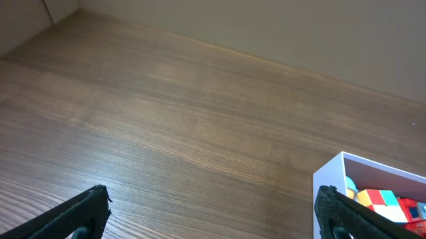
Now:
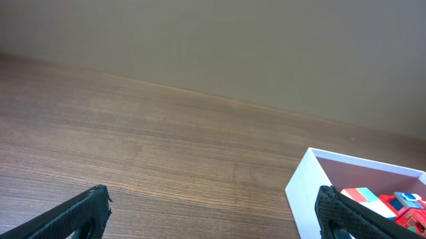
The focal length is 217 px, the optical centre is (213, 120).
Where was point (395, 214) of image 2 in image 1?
[407, 220]
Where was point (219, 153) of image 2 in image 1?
[262, 131]
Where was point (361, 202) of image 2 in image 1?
[377, 205]
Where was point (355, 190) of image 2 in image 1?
[378, 192]
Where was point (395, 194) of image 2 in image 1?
[417, 203]
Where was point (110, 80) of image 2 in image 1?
[172, 41]
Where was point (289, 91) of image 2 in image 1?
[352, 62]
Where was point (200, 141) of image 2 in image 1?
[246, 117]
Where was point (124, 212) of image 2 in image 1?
[183, 176]
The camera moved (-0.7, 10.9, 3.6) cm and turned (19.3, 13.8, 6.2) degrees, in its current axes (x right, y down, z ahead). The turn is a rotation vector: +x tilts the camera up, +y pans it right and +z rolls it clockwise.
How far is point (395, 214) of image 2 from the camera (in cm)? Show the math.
In image 1: (407, 220)
Lens distortion: small
Corrected for the turn = (407, 220) rotated by (-19.3, -13.8, -6.2) degrees = (369, 276)
Parallax in y = 276 - 214 = 62 px
Pixels from centre = 276 - 120 = 156 px
Depth = (focal length * move down - pixels from centre * move ahead) / parallax = (217 * 10.9 - 156 * 3.6) / 62 = (2365.3 - 561.6) / 62 = 1803.7 / 62 = 29.1 cm
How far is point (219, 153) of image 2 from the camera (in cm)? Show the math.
In image 1: (262, 131)
Lens distortion: small
Corrected for the turn = (262, 131) rotated by (-19.3, -13.8, -6.2) degrees = (215, 204)
Parallax in y = 204 - 153 = 51 px
Pixels from centre = 204 - 120 = 84 px
Depth = (focal length * move down - pixels from centre * move ahead) / parallax = (217 * 10.9 - 84 * 3.6) / 51 = (2365.3 - 302.4) / 51 = 2062.9 / 51 = 40.4 cm
